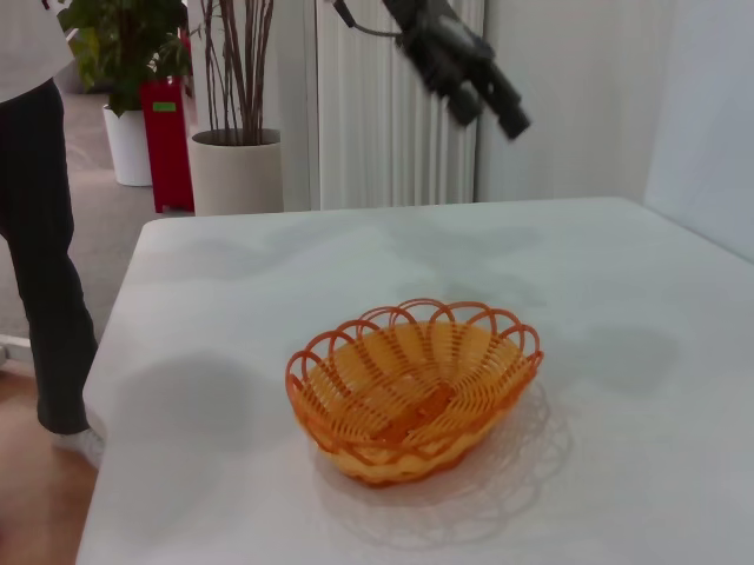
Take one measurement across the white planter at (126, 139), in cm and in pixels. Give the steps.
Actual span ≈ 31.7 cm
Edge pixels: (123, 114), (133, 185)
Span in pixels = √((133 − 123)² + (185 − 114)²) = 72 px
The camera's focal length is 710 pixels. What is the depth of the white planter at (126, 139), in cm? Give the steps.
Distance = focal length × actual span ÷ span in pixels = 710 × 31.7 ÷ 72 = 312.6 cm
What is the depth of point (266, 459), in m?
0.402
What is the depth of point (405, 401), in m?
0.441
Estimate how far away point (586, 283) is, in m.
0.646
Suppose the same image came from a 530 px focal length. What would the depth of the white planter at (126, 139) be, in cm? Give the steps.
Distance = focal length × actual span ÷ span in pixels = 530 × 31.7 ÷ 72 = 233.3 cm
